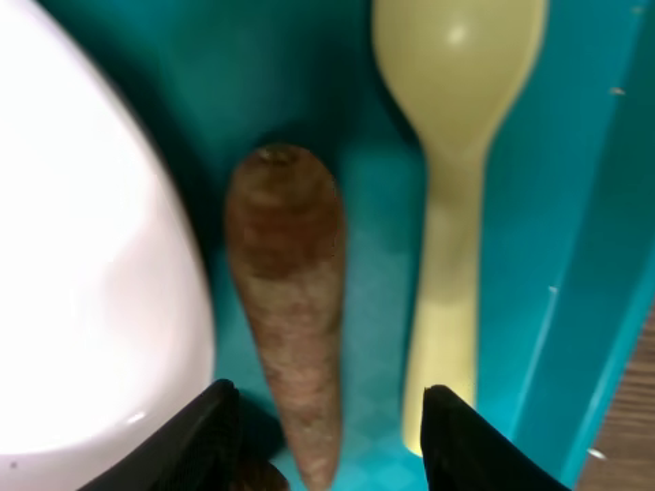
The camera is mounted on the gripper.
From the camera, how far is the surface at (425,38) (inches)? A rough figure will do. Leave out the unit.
3
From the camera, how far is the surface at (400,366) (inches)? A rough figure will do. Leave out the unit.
5
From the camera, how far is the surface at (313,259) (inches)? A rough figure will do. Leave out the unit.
4
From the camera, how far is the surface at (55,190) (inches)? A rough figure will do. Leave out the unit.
4
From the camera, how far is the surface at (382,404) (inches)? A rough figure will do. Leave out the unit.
6
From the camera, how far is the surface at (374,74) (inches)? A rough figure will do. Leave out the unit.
4
